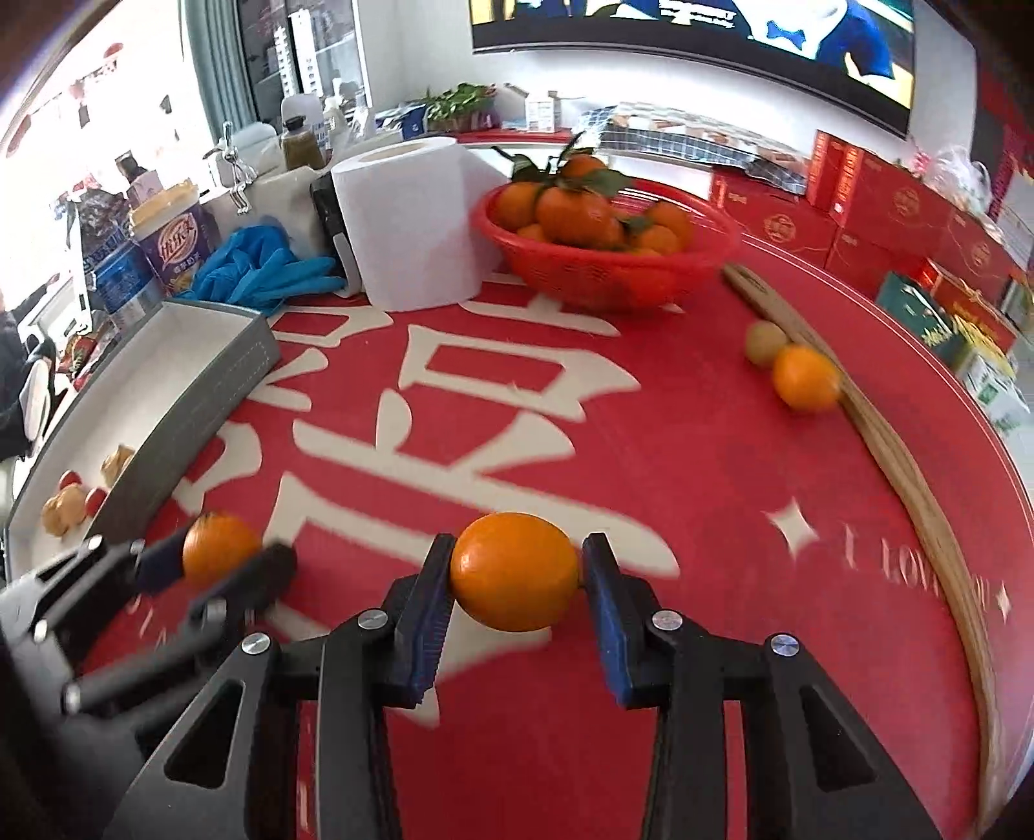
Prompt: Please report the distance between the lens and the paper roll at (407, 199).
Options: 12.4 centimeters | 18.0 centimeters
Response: 18.0 centimeters

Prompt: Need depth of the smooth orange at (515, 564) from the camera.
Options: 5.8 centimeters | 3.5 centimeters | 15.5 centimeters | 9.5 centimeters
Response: 9.5 centimeters

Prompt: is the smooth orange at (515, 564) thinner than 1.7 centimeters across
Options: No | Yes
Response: No

